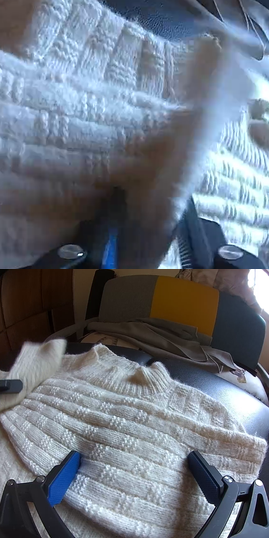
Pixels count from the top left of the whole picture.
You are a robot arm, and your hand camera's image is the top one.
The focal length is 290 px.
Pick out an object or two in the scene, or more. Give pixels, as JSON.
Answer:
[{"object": "sleeve", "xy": [193, 147]}]

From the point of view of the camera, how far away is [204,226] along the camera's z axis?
100 millimetres

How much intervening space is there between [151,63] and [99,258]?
0.145m

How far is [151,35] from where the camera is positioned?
0.202 metres

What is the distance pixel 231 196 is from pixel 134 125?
85mm

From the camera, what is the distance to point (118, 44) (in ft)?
0.603

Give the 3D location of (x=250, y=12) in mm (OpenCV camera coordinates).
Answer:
(286, -299, 632)

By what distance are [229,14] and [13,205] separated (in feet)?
1.970

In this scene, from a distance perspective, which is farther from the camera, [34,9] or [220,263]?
[34,9]

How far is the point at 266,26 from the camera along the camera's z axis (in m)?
0.654

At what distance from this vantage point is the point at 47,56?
14.8 cm

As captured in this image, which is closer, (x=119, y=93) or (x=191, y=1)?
(x=119, y=93)

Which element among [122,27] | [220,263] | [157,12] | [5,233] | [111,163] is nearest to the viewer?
[220,263]

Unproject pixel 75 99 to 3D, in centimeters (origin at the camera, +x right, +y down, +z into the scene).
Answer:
(-3.1, -1.8, 14.8)

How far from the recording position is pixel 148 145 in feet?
0.529

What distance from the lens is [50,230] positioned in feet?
0.402

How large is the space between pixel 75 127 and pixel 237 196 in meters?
0.122

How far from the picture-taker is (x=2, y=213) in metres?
0.116
